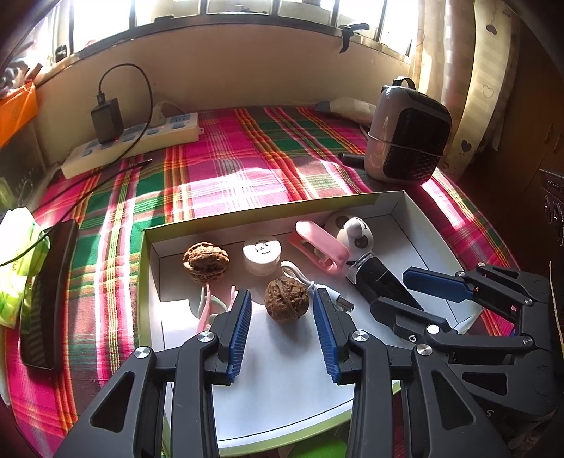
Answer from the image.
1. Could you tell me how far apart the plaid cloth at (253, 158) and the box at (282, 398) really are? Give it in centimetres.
25.7 centimetres
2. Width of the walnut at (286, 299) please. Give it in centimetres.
2.7 centimetres
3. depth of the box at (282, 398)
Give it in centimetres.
10.8 centimetres
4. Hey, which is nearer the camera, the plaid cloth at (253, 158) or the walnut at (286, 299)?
the walnut
